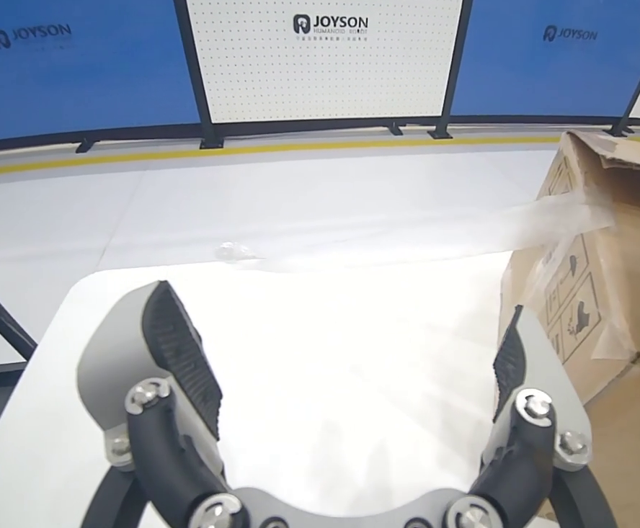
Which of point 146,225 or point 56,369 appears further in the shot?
point 146,225

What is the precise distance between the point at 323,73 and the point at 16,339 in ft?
6.697

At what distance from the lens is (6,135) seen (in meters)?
2.023

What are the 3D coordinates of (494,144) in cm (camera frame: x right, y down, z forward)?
(116.3, -80.3, 226.3)

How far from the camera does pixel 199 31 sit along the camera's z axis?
1863 mm

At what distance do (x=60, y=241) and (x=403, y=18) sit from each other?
80.33 inches

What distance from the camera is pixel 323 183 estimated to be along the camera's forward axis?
1874mm

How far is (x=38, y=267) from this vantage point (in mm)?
1367

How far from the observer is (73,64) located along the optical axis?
6.112 feet

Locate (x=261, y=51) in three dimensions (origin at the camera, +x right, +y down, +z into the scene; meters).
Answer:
(-0.316, -1.155, 1.959)

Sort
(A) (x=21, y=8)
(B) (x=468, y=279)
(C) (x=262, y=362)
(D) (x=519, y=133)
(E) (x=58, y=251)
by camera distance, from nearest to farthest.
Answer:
(C) (x=262, y=362)
(B) (x=468, y=279)
(E) (x=58, y=251)
(A) (x=21, y=8)
(D) (x=519, y=133)

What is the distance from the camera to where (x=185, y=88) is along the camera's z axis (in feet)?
6.640

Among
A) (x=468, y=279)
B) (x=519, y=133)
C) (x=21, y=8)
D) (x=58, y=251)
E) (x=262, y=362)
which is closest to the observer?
(x=262, y=362)

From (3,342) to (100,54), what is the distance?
1.537 metres

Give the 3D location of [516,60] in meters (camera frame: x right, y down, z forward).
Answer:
(1.232, -1.296, 2.128)

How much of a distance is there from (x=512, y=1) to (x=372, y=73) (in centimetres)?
88.1

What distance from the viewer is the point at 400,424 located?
24.6 centimetres

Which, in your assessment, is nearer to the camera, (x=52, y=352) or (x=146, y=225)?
(x=52, y=352)

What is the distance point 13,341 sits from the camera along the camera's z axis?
48.2cm

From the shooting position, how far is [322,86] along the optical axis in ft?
6.930

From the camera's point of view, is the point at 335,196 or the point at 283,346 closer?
the point at 283,346

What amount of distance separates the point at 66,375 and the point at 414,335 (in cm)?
30.5

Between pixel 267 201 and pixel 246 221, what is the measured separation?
19.2cm
